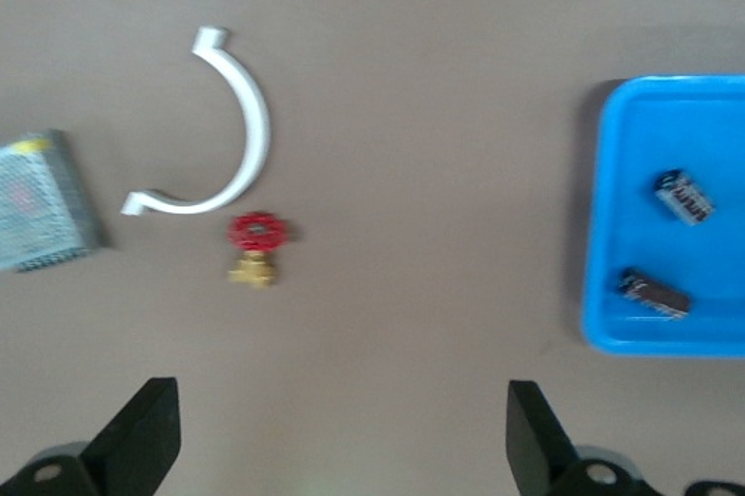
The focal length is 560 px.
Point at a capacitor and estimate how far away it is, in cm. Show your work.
Location: (656, 296)
Edges: (619, 278), (689, 312)
Size in the image = √((689 − 619)² + (312 − 278)²) = 78 px
Real size ≈ 6.9 cm
Distance = focal length × real size ÷ size in the image = 560 × 6.9 ÷ 78 = 49.5 cm
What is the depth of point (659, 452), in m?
0.59
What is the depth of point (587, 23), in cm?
48.5
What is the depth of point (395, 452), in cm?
61.4
